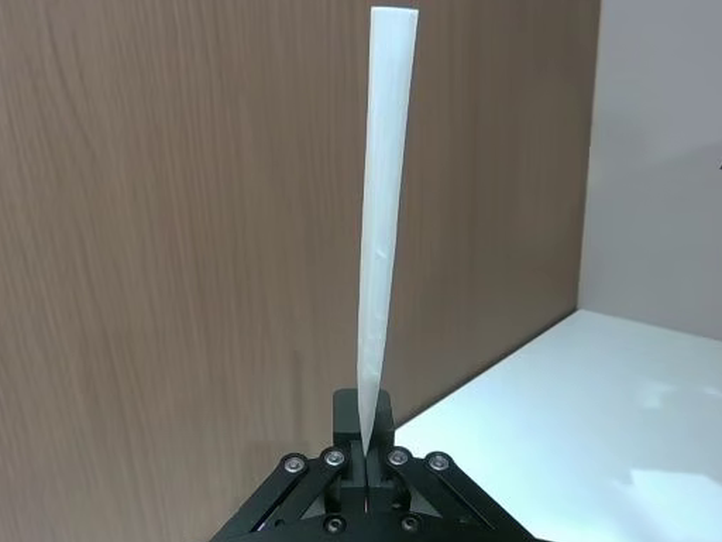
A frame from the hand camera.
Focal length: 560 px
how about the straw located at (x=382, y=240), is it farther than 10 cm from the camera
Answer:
yes
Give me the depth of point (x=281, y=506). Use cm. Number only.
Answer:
14.4
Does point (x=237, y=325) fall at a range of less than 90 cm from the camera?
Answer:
yes
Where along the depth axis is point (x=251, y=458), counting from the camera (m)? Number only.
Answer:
0.431
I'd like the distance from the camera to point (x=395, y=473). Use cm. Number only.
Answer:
15.3
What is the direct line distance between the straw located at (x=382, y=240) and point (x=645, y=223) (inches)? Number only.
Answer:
27.8
